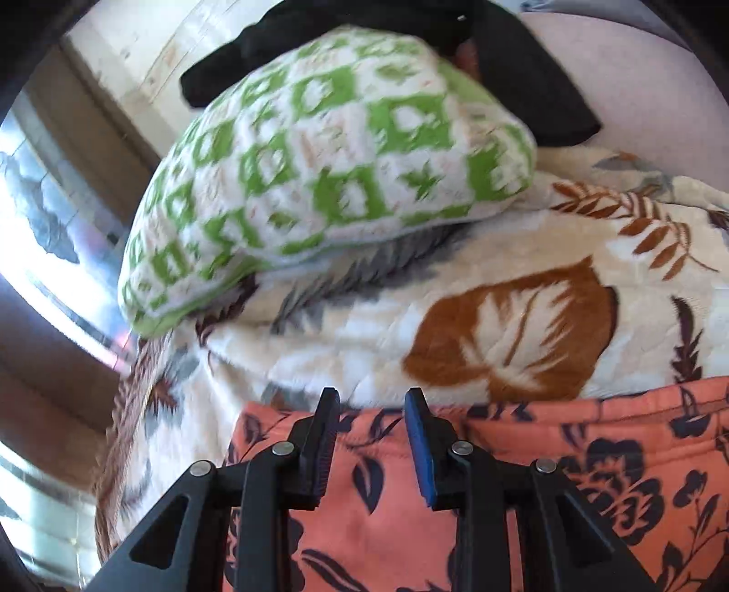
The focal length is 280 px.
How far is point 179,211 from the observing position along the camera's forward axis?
0.595 ft

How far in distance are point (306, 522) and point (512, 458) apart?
0.347ft

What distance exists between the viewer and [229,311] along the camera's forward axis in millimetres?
278

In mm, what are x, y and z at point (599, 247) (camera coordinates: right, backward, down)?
(171, -150, -55)

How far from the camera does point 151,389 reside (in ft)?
0.99

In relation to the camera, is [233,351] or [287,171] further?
[233,351]

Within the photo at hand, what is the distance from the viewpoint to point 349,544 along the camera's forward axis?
104 mm

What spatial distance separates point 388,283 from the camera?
8.28 inches

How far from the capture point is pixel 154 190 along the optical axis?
0.622 feet

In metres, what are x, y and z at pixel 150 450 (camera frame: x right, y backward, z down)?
(-0.270, -0.237, 0.159)

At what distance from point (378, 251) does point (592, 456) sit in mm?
211

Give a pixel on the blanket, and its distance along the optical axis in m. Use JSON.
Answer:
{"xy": [501, 296], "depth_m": 0.153}

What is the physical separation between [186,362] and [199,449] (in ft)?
0.43

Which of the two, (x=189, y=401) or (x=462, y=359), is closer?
(x=462, y=359)

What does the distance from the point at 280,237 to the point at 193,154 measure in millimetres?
114

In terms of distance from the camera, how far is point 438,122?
0.396 ft

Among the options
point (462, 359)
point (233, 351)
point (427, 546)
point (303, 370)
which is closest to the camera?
point (427, 546)

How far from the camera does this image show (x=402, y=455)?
12.2 centimetres

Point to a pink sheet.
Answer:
[638,82]
